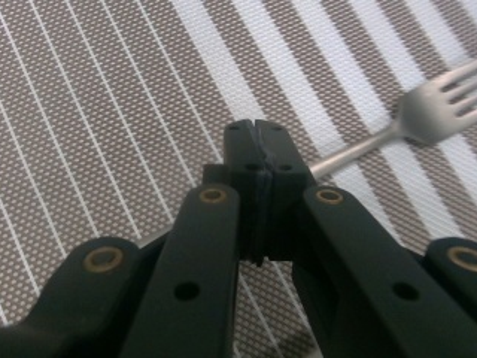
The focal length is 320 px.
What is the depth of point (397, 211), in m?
0.123
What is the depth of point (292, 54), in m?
0.131
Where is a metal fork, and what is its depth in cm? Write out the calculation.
Location: (438, 111)
Opposite edges: (420, 85), (446, 137)
Size in pixels = sqrt((446 - 420)^2 + (137 - 85)^2) = 58 px
Actual size: about 2.3 cm
Distance from the camera = focal length * actual size / size in pixels = 320 * 2.3 / 58 = 12.7 cm
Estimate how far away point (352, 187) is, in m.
0.123
